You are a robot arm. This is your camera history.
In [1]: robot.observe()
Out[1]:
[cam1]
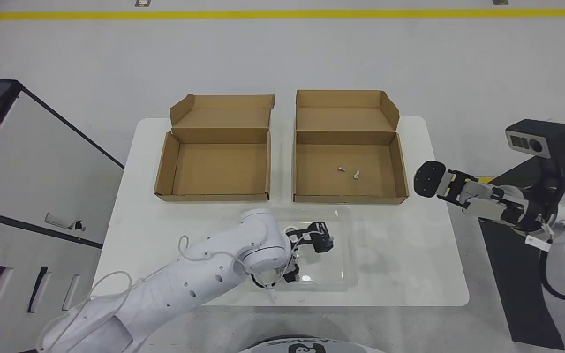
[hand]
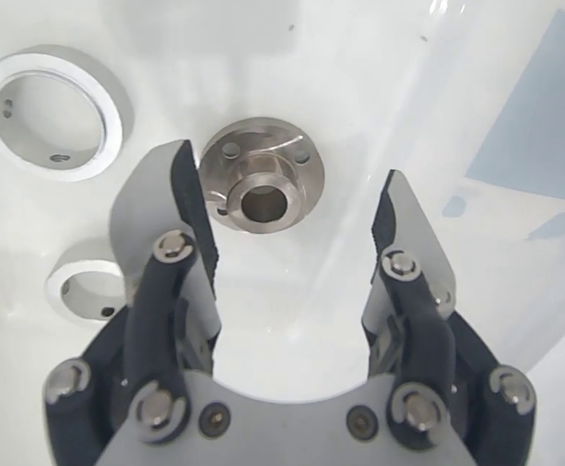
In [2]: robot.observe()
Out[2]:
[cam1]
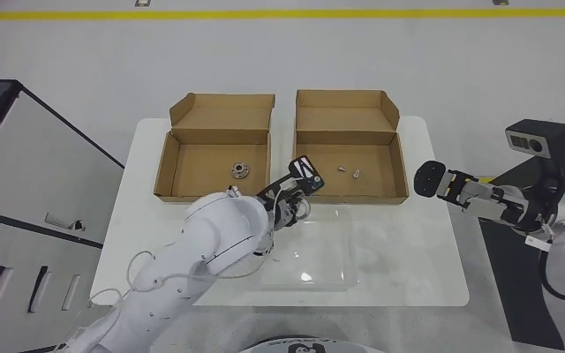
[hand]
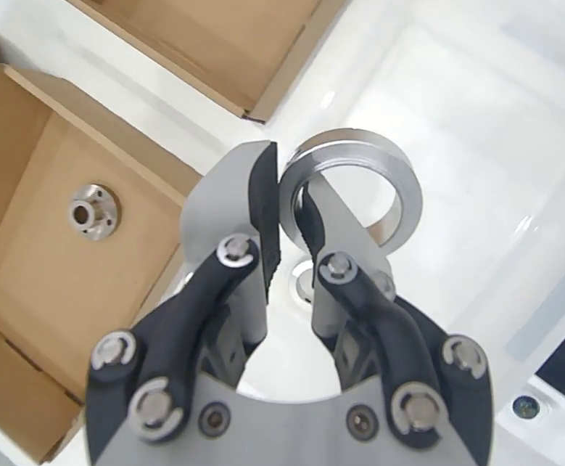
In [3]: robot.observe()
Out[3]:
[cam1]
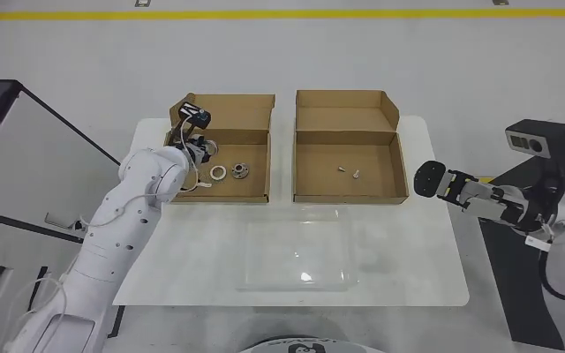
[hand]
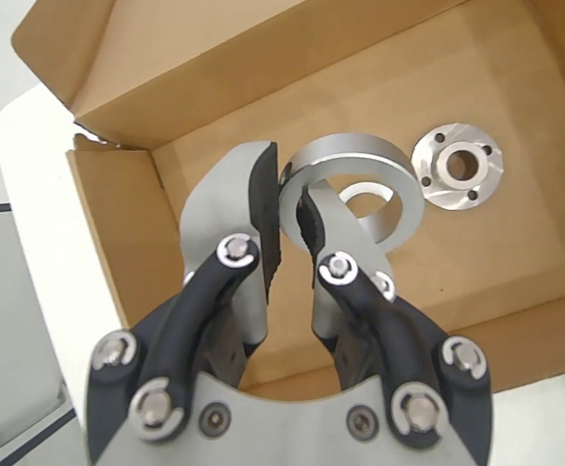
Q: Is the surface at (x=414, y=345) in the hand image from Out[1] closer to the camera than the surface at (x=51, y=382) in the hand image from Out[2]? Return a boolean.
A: true
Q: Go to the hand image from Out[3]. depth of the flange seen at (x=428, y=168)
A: approx. 0.218 meters
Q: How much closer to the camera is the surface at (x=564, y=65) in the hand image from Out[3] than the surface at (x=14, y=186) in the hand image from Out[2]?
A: 0.176 meters
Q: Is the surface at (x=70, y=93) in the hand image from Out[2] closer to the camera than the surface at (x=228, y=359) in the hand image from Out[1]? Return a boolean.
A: false
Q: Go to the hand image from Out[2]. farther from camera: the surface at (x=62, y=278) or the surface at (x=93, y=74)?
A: the surface at (x=62, y=278)
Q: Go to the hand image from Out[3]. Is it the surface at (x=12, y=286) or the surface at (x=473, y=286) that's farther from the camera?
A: the surface at (x=12, y=286)
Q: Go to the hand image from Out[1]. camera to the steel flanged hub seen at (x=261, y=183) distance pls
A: approx. 0.138 meters
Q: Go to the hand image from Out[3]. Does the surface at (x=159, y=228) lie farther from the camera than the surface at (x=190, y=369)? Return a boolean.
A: true
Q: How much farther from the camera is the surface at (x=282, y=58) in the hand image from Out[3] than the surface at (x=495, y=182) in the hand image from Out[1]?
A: 0.038 meters
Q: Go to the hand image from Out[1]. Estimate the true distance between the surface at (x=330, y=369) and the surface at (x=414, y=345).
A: approx. 0.205 meters
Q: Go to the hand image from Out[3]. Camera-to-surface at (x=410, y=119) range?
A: approx. 0.226 meters
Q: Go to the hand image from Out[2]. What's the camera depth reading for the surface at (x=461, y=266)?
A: approx. 0.298 meters
